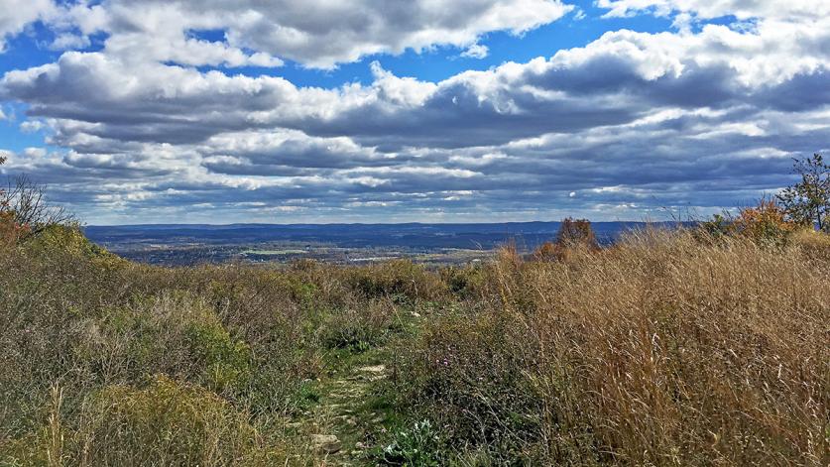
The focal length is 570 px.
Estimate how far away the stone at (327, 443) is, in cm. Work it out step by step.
Edges: (311, 443), (341, 444)
Actual span ~ 28.0 cm
Apparent span = sqrt((341 - 311)**2 + (444 - 443)**2) = 30 px
Depth = focal length * actual span / apparent span = 570 * 28.0 / 30 = 532.0 cm
